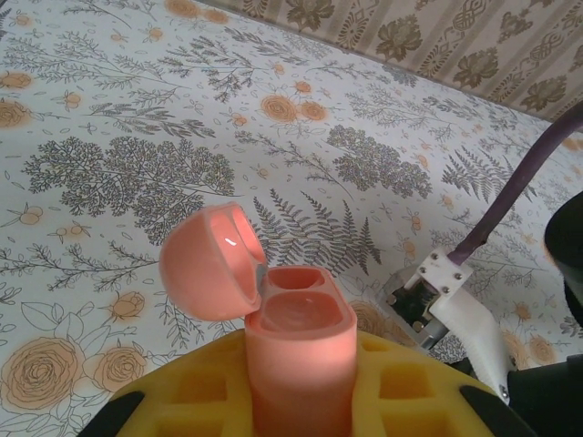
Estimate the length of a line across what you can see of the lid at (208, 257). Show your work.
Physical size ≈ 2.1 cm
Edge pixels: (190, 216), (235, 317)
Size in the image = √((235 − 190)² + (317 − 216)²) = 111 px
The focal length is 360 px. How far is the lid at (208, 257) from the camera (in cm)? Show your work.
Depth = focal length × physical size / size in the image = 360 × 2.1 / 111 = 6.8 cm
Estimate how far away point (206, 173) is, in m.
0.311
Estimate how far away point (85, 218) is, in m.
0.257
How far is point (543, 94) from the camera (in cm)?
59.5
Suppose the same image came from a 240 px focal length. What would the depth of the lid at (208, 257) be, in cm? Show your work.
Depth = focal length × physical size / size in the image = 240 × 2.1 / 111 = 4.5 cm
